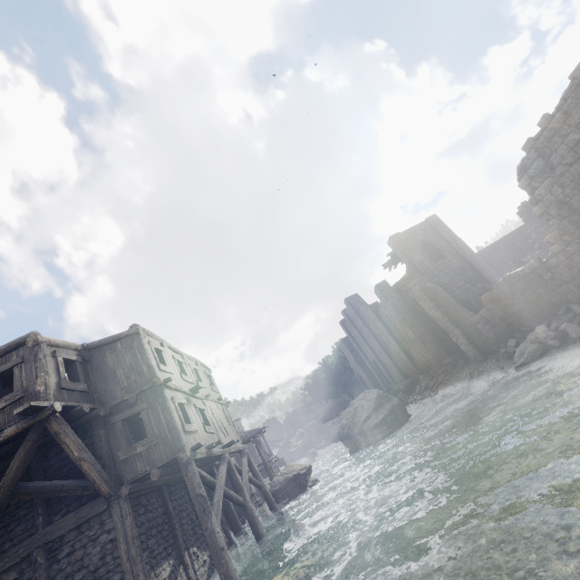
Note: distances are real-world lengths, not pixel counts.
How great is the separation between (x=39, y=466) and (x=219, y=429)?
23.7 ft

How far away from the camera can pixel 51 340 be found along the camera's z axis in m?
10.3

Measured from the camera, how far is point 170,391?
1174 cm

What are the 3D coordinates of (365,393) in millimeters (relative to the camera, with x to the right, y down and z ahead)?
(7074, 9700, 27109)

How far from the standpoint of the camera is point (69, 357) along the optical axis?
10750 mm

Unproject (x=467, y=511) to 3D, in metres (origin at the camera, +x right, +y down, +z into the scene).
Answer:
(4.29, 5.37, 7.02)

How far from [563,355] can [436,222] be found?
22515mm

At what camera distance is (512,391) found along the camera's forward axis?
1262 cm

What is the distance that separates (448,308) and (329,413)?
59.3 meters

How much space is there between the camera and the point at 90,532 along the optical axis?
29.0 ft

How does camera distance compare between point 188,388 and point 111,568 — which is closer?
point 111,568

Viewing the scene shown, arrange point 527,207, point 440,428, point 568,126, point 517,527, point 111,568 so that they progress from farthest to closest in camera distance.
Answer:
point 527,207 → point 440,428 → point 568,126 → point 111,568 → point 517,527

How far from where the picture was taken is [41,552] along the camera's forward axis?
867 cm

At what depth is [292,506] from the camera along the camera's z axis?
1848cm

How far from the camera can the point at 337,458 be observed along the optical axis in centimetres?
2633

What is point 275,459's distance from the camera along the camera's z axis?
1302 inches

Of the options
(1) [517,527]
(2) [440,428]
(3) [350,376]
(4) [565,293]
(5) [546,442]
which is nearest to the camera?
(1) [517,527]

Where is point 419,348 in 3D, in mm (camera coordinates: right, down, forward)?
(11849, 5363, 26609)

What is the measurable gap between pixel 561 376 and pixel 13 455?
1945cm

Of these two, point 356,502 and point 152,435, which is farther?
point 356,502

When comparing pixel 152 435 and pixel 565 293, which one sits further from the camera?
pixel 565 293

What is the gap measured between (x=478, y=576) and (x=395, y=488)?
22.0ft

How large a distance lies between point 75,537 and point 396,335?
1121 inches
